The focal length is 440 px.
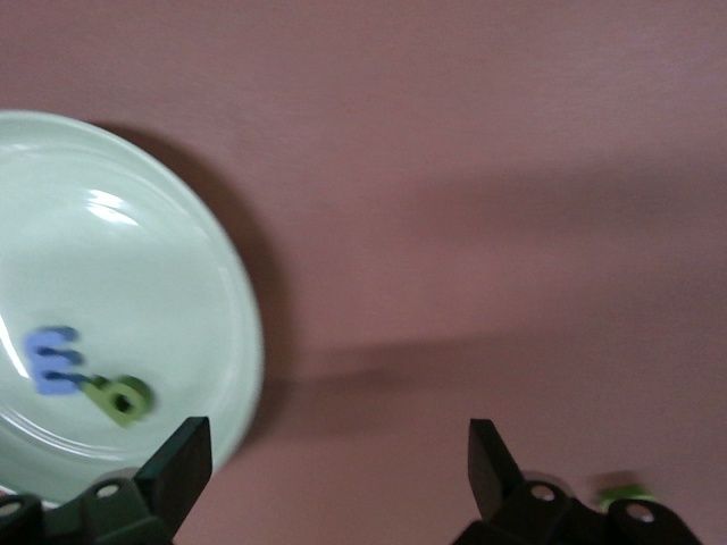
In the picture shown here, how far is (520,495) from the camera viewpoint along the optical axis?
0.104 meters

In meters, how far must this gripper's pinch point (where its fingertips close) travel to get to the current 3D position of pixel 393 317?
0.072

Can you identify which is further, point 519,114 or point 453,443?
point 453,443

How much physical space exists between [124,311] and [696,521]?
32.0 cm

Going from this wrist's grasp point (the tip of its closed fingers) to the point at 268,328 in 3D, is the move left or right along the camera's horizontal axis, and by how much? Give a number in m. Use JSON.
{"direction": "left", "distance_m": 0.040}

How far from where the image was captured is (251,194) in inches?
8.19

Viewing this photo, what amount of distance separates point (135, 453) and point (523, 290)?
0.224 m

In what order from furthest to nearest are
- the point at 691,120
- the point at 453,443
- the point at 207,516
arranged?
the point at 207,516, the point at 453,443, the point at 691,120

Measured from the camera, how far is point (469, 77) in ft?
0.622

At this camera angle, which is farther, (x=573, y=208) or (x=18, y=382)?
(x=18, y=382)

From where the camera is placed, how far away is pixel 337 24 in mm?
189

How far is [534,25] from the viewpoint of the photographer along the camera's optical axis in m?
0.183

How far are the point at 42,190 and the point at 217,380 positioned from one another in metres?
0.126

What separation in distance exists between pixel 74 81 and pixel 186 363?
145mm

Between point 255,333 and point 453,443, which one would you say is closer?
point 255,333

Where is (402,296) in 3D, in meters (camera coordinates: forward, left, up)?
(0.214, -0.017, -0.009)

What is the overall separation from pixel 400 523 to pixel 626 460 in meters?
0.126

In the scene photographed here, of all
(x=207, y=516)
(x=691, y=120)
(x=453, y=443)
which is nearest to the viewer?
(x=691, y=120)

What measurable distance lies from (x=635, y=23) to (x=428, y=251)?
127mm

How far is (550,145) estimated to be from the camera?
194mm

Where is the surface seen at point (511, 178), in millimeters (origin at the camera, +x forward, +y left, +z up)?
(198, -65, 45)

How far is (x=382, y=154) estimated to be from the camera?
0.655 feet

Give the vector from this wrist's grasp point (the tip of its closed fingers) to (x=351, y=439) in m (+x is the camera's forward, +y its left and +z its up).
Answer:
(0.071, -0.002, -0.025)

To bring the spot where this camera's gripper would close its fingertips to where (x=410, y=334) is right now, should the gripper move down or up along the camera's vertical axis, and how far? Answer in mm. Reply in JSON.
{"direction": "up", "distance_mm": 34}

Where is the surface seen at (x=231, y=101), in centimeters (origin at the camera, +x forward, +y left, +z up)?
(19.9, 6.2, 8.0)

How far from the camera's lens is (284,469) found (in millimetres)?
244

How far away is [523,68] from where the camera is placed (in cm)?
18.7
